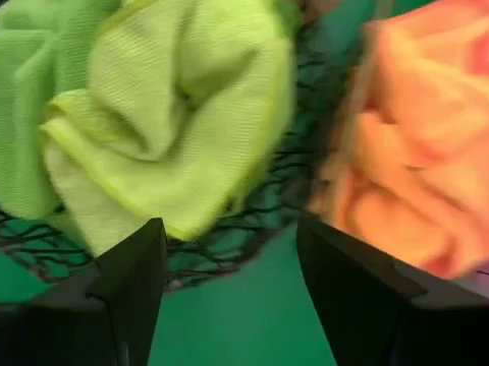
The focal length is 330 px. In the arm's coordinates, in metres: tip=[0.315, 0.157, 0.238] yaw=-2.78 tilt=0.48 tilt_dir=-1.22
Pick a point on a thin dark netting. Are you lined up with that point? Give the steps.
Thin dark netting: pixel (210, 249)
Spot straight below the gripper: (209, 228)
Error right in the picture ≈ 0.001 m
Error up in the picture ≈ -0.018 m
Picture right, in the arm's axes = (cos(yaw), sin(yaw)) = (cos(-2.78), sin(-2.78)) = (-0.935, -0.354)
Picture up, in the arm's axes = (-sin(yaw), cos(yaw)) = (0.354, -0.935)
Move = error right * picture right + error up * picture up = 0.001 * (-0.935, -0.354) + (-0.018) * (0.354, -0.935) = (-0.007, 0.016) m
New position = tip + move = (0.315, 0.157) + (-0.007, 0.016) = (0.308, 0.173) m
Distance to move = sqrt((-0.007)^2 + 0.016^2) = 0.017 m
Lined up (within 0.02 m)? 0.017 < 0.02, so yes
